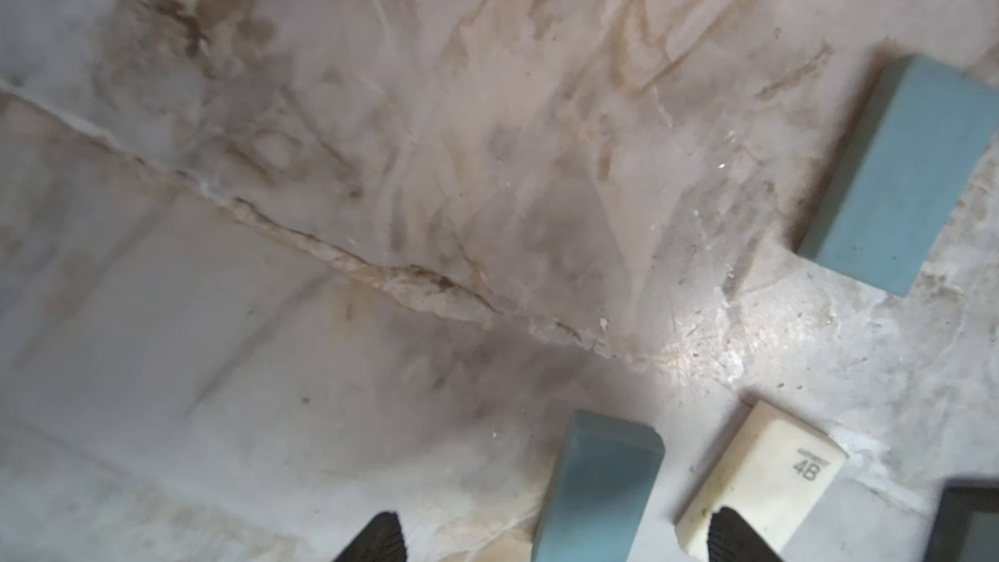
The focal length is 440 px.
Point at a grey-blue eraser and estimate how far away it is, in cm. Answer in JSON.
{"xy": [932, 116], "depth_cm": 9.3}
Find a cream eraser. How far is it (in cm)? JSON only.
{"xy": [780, 465], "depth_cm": 11.1}
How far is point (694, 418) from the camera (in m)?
0.118
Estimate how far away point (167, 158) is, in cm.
10.2
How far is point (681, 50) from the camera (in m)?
0.098
